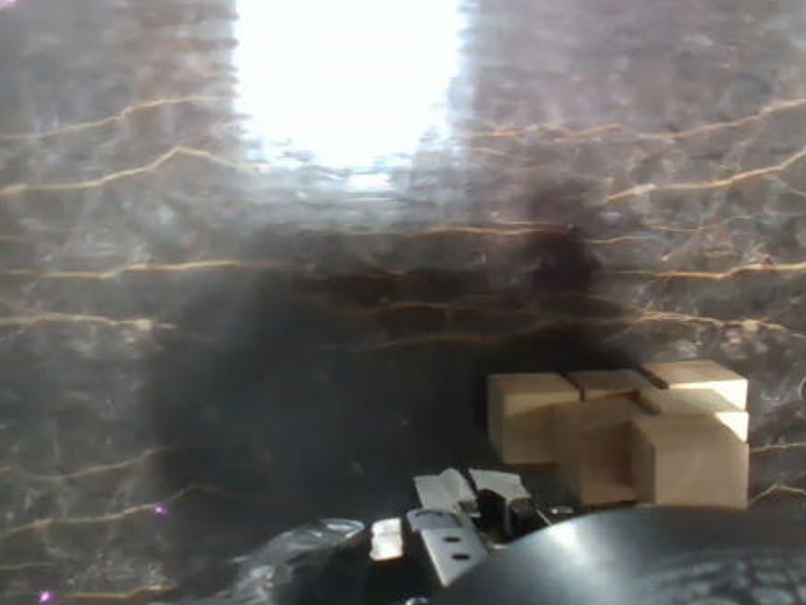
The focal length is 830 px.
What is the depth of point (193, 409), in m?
0.361
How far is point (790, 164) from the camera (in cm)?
34.1
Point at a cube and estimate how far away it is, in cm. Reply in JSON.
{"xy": [526, 395], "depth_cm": 33.2}
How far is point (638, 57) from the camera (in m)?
0.332
